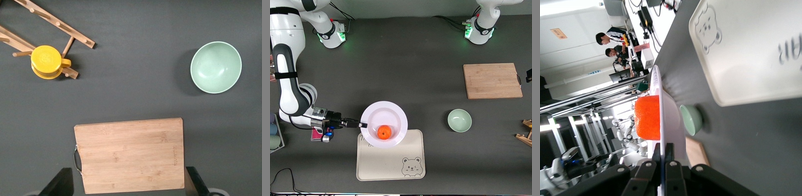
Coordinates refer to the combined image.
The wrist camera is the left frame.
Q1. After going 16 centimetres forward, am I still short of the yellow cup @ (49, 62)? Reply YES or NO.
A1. YES

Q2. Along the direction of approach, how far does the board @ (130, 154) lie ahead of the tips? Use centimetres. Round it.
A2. 43 centimetres

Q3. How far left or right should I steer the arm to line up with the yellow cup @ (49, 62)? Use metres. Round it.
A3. 0.21 metres left

